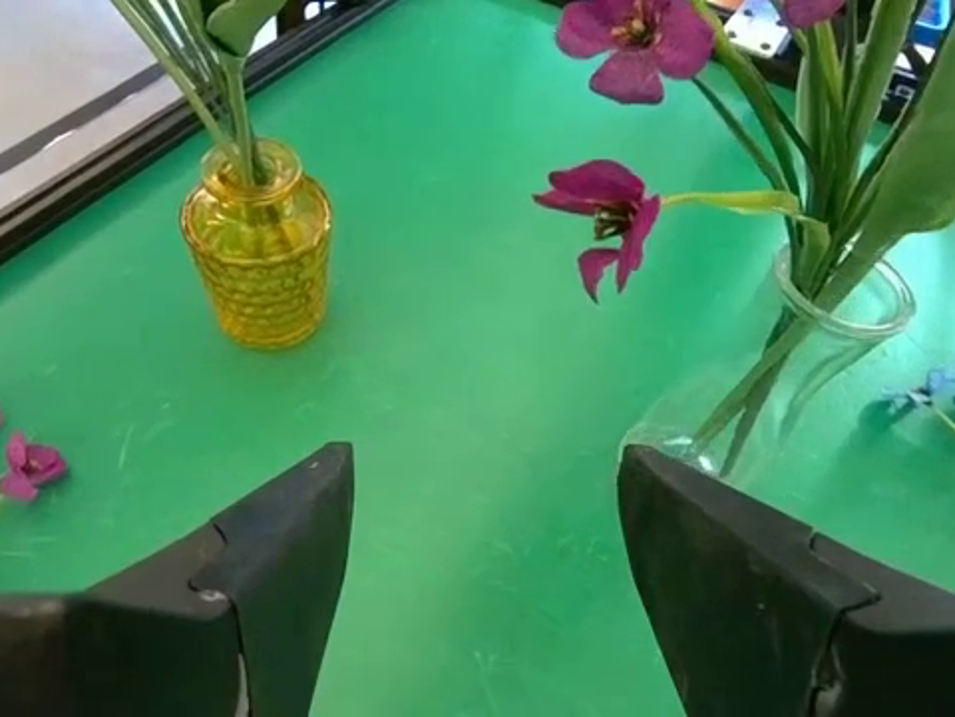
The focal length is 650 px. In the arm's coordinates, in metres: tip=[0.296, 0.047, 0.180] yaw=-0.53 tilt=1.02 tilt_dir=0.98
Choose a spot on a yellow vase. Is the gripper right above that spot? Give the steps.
Yellow vase: pixel (255, 228)
Spot straight below the gripper: (390, 701)
Error right in the image ≈ -0.071 m
Error up in the image ≈ 0.176 m
Image right, in the arm's axes = (cos(yaw), sin(yaw)) = (cos(-0.53), sin(-0.53)) = (0.863, -0.506)
Image up, in the arm's axes = (-sin(yaw), cos(yaw)) = (0.506, 0.863)
Move = error right · image right + error up · image up = -0.071 · (0.863, -0.506) + 0.176 · (0.506, 0.863) = (0.028, 0.188) m
Goal = tip + move = (0.296, 0.047) + (0.028, 0.188) = (0.324, 0.235) m
Distance to move = √(0.028² + 0.188²) = 0.190 m
Lined up (within 0.02 m)? 0.190 ≥ 0.02, so no
